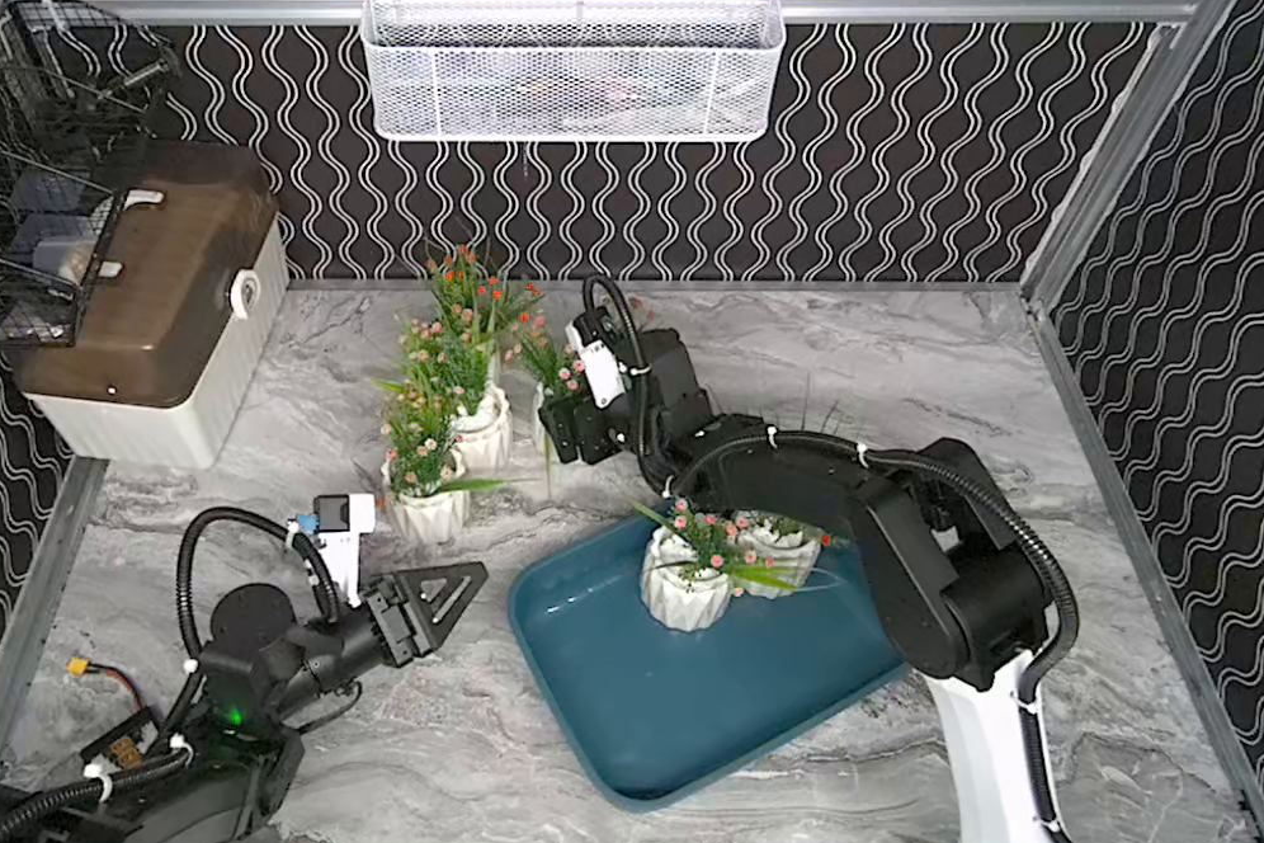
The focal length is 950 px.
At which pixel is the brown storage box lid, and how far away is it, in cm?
(204, 210), 101.1 cm
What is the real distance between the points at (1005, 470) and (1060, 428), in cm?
10.4
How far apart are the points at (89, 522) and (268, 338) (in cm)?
29.1
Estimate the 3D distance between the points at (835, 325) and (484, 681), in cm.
62.6
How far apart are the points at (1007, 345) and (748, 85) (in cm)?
49.4
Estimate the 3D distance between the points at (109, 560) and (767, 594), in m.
0.68
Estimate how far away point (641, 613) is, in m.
0.93
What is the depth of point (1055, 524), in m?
1.01
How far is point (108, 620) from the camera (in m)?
0.94
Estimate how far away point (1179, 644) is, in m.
0.98
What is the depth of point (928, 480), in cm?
62.4
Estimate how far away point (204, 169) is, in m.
1.09
